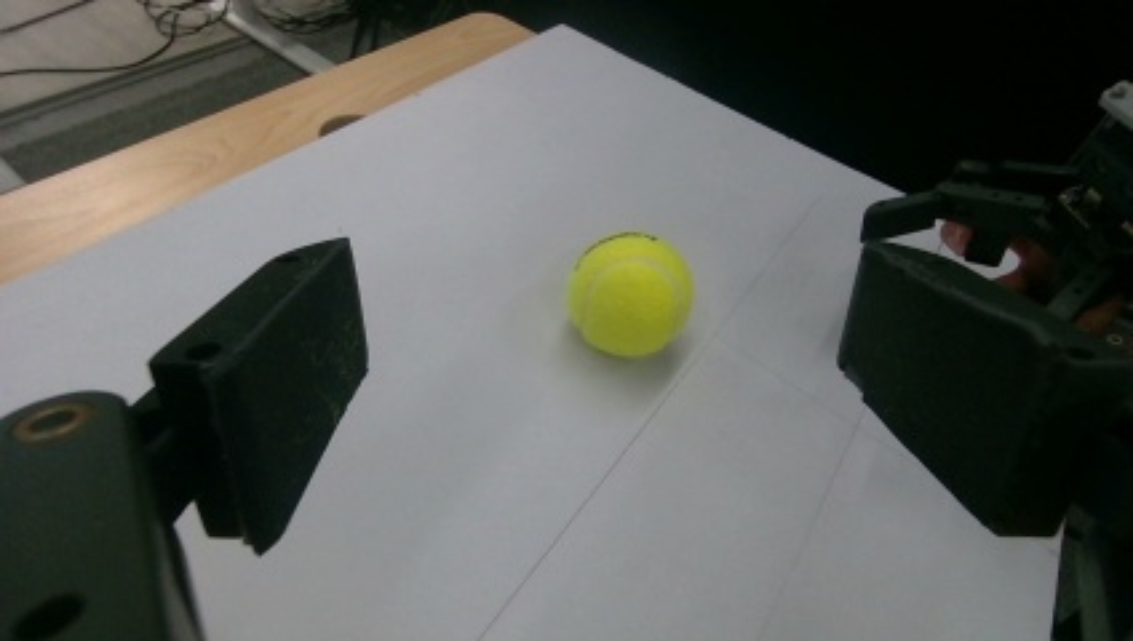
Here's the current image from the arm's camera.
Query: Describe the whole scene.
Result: A yellow-green tennis ball sits on a white surface laid over a light wooden table. Two dark gripper jaws frame it from the left and right, and another dark mechanical device is at the right edge. Cables lie on the floor at the top left, and the background at the top right is very dark.
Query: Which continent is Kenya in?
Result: Kenya is in Africa.
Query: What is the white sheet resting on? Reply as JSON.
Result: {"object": "white sheet", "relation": "on", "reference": "wooden table"}
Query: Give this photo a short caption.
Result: Tennis ball between gripper jaws
Query: Planning a pinch grasp on the loose ball near (x=631, y=295): how wide is it, in cm? Just the number.
Result: 6.5
